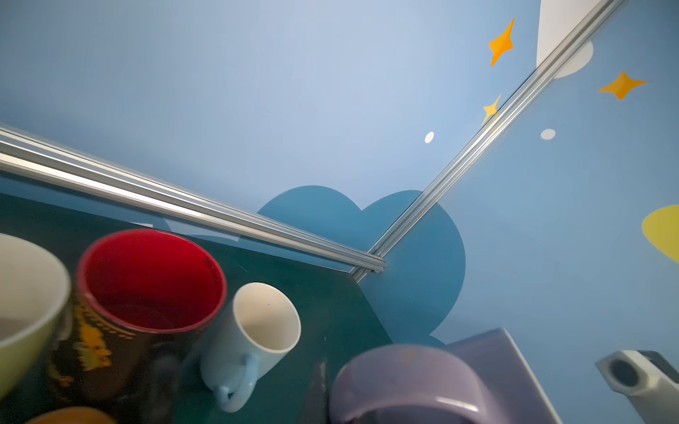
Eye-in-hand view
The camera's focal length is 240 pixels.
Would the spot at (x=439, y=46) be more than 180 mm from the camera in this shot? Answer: Yes
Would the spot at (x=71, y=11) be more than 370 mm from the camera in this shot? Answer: No
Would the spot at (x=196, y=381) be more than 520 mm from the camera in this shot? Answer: No
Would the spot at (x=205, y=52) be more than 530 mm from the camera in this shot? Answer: No
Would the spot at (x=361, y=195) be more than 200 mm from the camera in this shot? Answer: Yes
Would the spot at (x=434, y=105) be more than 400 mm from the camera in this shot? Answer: Yes
